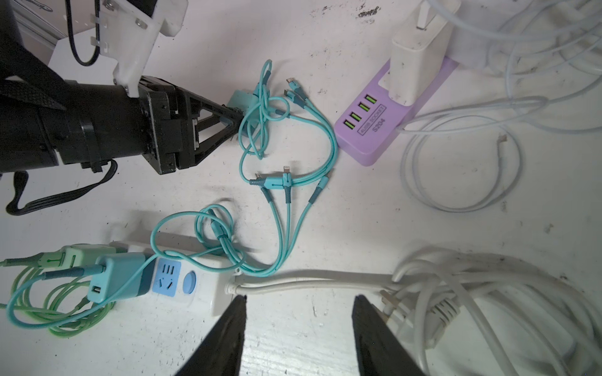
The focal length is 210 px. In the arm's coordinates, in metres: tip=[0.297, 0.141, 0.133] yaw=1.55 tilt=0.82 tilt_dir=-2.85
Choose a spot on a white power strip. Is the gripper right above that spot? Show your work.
White power strip: at (208, 298)
Going straight down, the gripper lands at: (336, 278)
Error right in the picture ≈ -0.125 m
Error up in the picture ≈ -0.019 m
Picture right, in the arm's axes = (cos(yaw), sin(yaw)) = (cos(1.55), sin(1.55)) = (0.021, 1.000)
Picture up, in the arm's axes = (-sin(yaw), cos(yaw)) = (-1.000, 0.021)
Move = error right * picture right + error up * picture up = -0.125 * (0.021, 1.000) + (-0.019) * (-1.000, 0.021) = (0.016, -0.125) m
New position = tip + move = (0.297, 0.141) + (0.016, -0.125) = (0.313, 0.016) m
Length of the move = sqrt(0.016^2 + (-0.125)^2) = 0.126 m
Lined up (within 0.02 m)? 0.126 >= 0.02, so no
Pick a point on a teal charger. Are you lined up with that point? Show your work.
Teal charger: at (120, 264)
Going straight down, the gripper lands at: (336, 278)
Error right in the picture ≈ -0.204 m
Error up in the picture ≈ 0.013 m
Picture right, in the arm's axes = (cos(yaw), sin(yaw)) = (cos(1.55), sin(1.55)) = (0.021, 1.000)
Picture up, in the arm's axes = (-sin(yaw), cos(yaw)) = (-1.000, 0.021)
Move = error right * picture right + error up * picture up = -0.204 * (0.021, 1.000) + 0.013 * (-1.000, 0.021) = (-0.017, -0.204) m
New position = tip + move = (0.297, 0.141) + (-0.017, -0.204) = (0.280, -0.063) m
Length of the move = sqrt((-0.017)^2 + (-0.204)^2) = 0.205 m
Lined up (within 0.02 m)? 0.205 >= 0.02, so no
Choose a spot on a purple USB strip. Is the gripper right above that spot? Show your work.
Purple USB strip: at (364, 127)
Going straight down, the gripper lands at: (336, 278)
Error right in the picture ≈ 0.039 m
Error up in the picture ≈ 0.129 m
Picture right, in the arm's axes = (cos(yaw), sin(yaw)) = (cos(1.55), sin(1.55)) = (0.021, 1.000)
Picture up, in the arm's axes = (-sin(yaw), cos(yaw)) = (-1.000, 0.021)
Move = error right * picture right + error up * picture up = 0.039 * (0.021, 1.000) + 0.129 * (-1.000, 0.021) = (-0.128, 0.042) m
New position = tip + move = (0.297, 0.141) + (-0.128, 0.042) = (0.169, 0.183) m
Length of the move = sqrt((-0.128)^2 + 0.042^2) = 0.135 m
Lined up (within 0.02 m)? 0.135 >= 0.02, so no
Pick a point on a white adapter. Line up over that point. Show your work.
White adapter: at (421, 39)
Going straight down, the gripper lands at: (336, 278)
Error right in the picture ≈ 0.079 m
Error up in the picture ≈ 0.149 m
Picture right, in the arm's axes = (cos(yaw), sin(yaw)) = (cos(1.55), sin(1.55)) = (0.021, 1.000)
Picture up, in the arm's axes = (-sin(yaw), cos(yaw)) = (-1.000, 0.021)
Move = error right * picture right + error up * picture up = 0.079 * (0.021, 1.000) + 0.149 * (-1.000, 0.021) = (-0.147, 0.082) m
New position = tip + move = (0.297, 0.141) + (-0.147, 0.082) = (0.150, 0.223) m
Length of the move = sqrt((-0.147)^2 + 0.082^2) = 0.168 m
Already lined up (within 0.02 m)? 0.168 >= 0.02, so no
